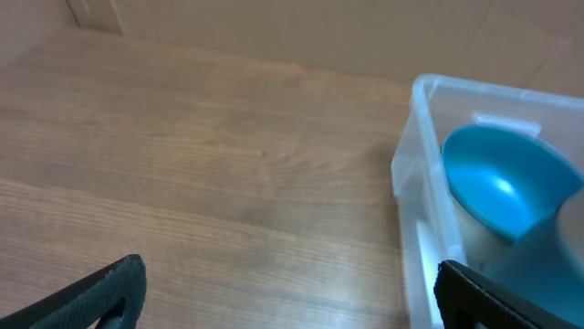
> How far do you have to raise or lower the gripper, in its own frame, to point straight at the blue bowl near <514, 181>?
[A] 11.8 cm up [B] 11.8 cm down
B
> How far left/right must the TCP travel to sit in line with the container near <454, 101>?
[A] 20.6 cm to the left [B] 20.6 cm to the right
B
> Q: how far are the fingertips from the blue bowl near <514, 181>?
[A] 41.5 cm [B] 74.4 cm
A
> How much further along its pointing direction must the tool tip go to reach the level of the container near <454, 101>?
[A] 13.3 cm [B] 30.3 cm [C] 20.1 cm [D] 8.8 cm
B
